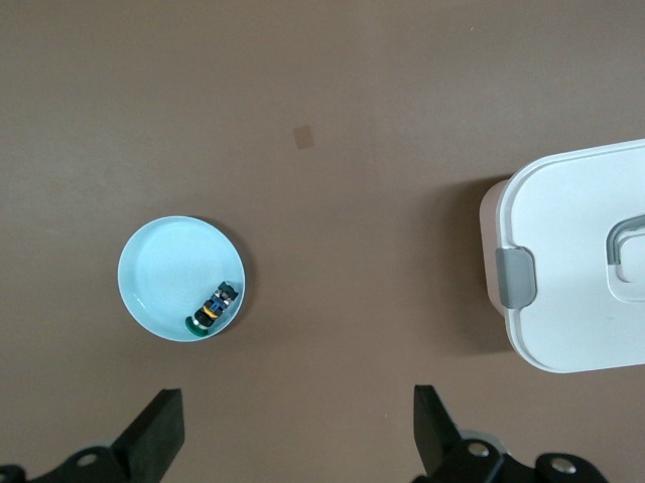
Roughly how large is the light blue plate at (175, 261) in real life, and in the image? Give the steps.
Physical size: about 18.6 cm
Opposite edges: (118, 279), (244, 279)
Size in the image = 244 - 118 = 126 px
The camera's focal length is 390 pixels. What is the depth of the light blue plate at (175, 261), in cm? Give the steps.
Depth = focal length * physical size / size in the image = 390 * 18.6 / 126 = 57.6 cm
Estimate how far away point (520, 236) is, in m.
0.40
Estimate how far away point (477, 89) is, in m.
0.52
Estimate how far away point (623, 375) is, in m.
0.57
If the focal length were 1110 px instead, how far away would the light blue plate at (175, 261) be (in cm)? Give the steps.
Depth = focal length * physical size / size in the image = 1110 * 18.6 / 126 = 163.9 cm
